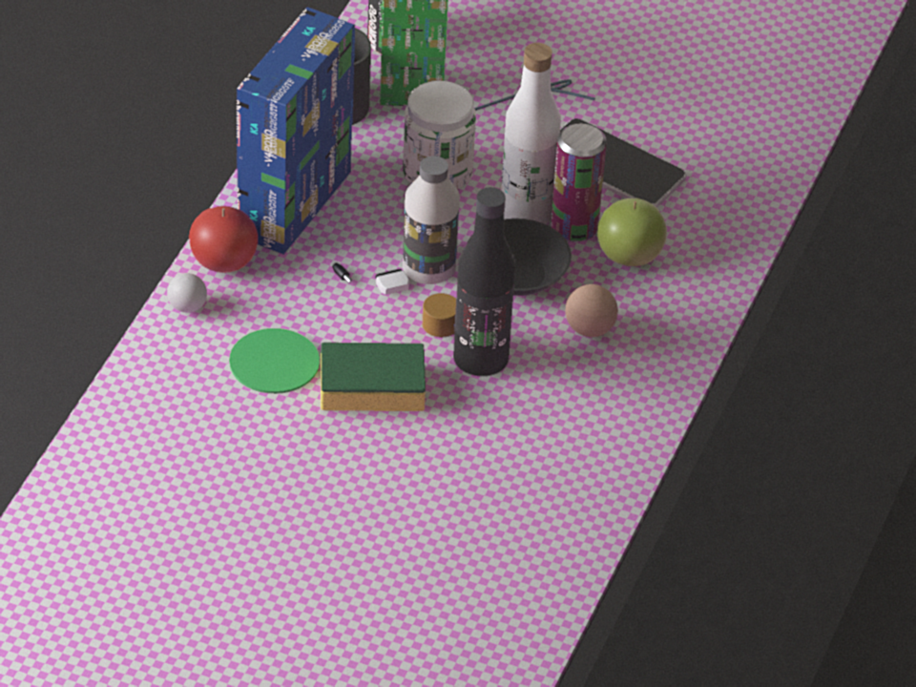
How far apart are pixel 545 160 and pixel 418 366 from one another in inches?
11.87

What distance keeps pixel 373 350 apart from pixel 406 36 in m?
0.443

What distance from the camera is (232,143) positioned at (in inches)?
225.44

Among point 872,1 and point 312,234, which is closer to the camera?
point 312,234

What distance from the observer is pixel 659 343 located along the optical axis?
4293 millimetres

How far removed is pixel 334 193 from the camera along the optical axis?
4.444m

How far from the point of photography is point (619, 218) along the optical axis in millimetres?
4335

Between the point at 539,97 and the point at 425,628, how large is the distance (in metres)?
0.647

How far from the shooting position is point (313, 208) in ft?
14.438

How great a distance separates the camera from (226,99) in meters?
5.795

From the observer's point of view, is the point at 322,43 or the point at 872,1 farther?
the point at 872,1

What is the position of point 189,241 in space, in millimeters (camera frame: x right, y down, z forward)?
(-292, -111, 4330)

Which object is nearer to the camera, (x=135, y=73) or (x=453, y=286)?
(x=453, y=286)

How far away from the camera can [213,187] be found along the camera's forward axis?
5.657 meters

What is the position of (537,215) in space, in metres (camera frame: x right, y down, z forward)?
(0.088, -0.142, 4.403)

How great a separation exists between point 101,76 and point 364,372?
1.733 meters

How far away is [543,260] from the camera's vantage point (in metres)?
4.369
